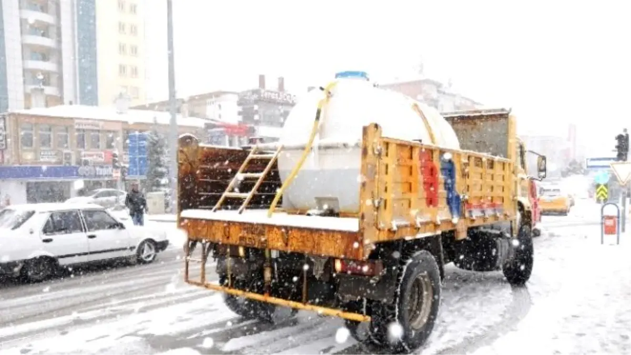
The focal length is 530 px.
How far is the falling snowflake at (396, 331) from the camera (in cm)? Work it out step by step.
Edges: (395, 321), (395, 343)
Real size ~ 20.8 cm
Size in the image = 343 - 321 = 22 px
Depth = focal length * real size / size in the image = 530 * 20.8 / 22 = 501.1 cm
